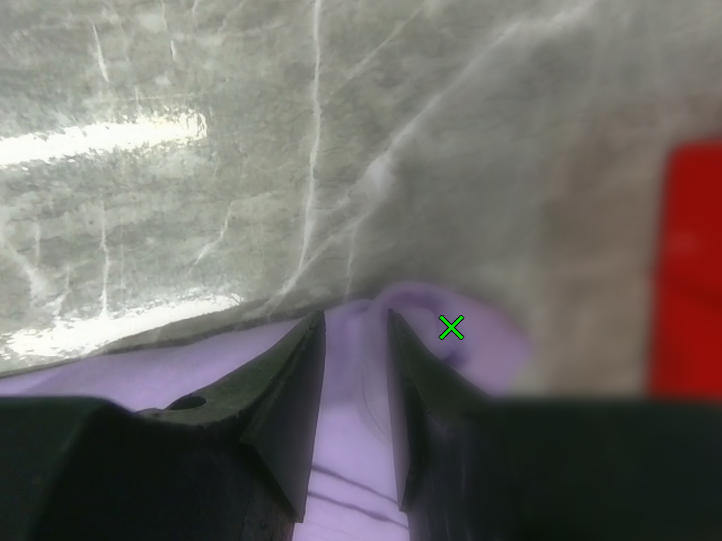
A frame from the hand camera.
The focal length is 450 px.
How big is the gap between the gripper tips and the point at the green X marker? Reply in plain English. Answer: Distance from the fingertips to the point at the green X marker: 0.057m.
